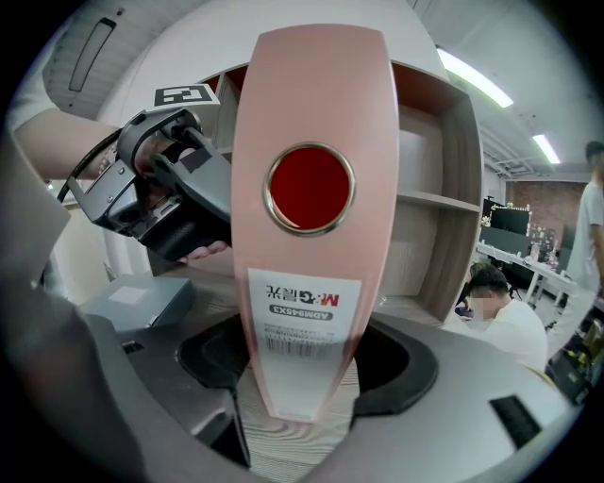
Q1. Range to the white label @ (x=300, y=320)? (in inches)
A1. Approximately 2.3 in

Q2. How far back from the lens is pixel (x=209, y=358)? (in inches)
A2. Approximately 1.8 in

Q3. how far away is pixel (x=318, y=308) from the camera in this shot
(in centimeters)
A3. Approximately 5.5 cm

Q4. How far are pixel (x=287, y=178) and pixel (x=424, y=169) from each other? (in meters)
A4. Approximately 0.436 m

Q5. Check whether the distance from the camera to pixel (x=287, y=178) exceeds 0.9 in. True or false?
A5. True

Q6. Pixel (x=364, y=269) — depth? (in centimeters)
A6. Approximately 5.0 cm

